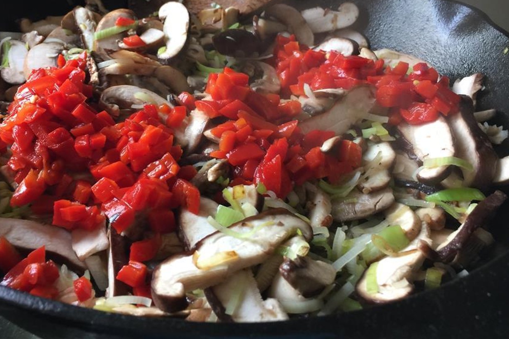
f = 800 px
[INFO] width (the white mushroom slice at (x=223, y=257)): 0.020m.
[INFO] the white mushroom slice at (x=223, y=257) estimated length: 0.077m.
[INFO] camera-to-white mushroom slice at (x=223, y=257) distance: 0.367m.
